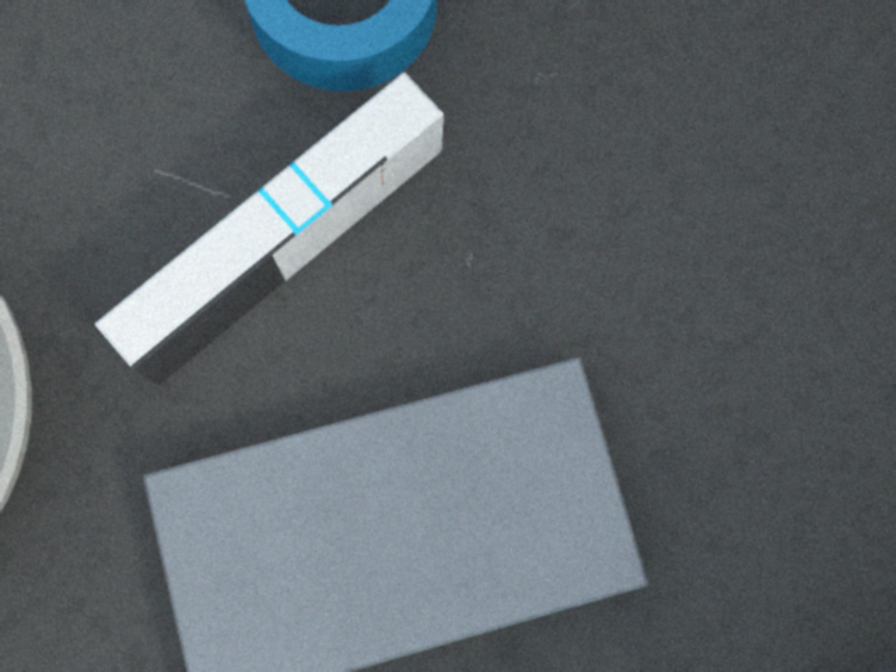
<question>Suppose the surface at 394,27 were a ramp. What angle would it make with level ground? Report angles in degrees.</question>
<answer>About 0 degrees.</answer>
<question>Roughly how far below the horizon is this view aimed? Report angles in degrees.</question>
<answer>About 79 degrees.</answer>
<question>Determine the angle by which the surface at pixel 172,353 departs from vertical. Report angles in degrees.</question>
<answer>About 0 degrees.</answer>
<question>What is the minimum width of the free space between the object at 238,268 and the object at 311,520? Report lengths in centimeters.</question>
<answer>About 2.2cm.</answer>
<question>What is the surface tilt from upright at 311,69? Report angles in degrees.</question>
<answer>About 0 degrees.</answer>
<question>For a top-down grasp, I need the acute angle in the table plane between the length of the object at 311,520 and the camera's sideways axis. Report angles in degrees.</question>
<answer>About 15 degrees.</answer>
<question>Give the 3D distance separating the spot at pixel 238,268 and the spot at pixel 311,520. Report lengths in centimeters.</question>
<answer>About 6.2cm.</answer>
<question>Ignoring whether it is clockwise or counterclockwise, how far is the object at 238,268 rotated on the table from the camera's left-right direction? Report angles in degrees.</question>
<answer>About 42 degrees.</answer>
